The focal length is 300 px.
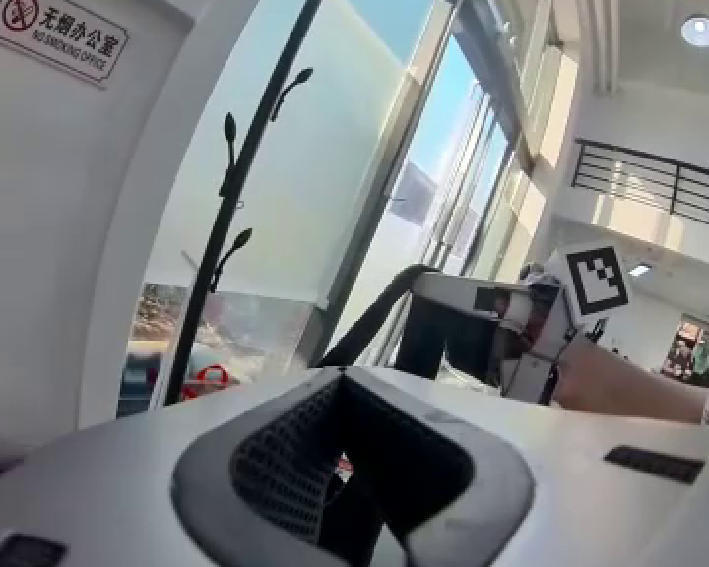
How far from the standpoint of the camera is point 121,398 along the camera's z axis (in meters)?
0.975

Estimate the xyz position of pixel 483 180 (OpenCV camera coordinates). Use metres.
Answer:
(1.111, -0.848, 2.324)

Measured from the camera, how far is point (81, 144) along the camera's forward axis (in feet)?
1.222

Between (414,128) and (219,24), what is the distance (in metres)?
1.122

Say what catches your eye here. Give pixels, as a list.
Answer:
- no-smoking sign [56, 30]

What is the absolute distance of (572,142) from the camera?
349.4 cm

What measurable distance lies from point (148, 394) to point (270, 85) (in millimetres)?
1294

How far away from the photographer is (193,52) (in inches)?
15.99

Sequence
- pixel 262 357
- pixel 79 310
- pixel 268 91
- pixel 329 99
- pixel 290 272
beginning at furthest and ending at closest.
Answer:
pixel 262 357 → pixel 290 272 → pixel 329 99 → pixel 79 310 → pixel 268 91

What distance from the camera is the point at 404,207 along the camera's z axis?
1695 millimetres

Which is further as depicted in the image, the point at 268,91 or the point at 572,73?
the point at 572,73

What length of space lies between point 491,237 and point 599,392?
9.975 feet

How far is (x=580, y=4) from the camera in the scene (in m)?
2.147

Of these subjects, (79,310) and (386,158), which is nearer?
(79,310)

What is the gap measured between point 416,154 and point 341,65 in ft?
2.310

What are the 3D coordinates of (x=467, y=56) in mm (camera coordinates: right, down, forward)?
(770, -1450, 1528)

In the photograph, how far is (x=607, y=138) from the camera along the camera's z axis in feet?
11.386

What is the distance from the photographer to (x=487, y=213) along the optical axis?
2.625 meters
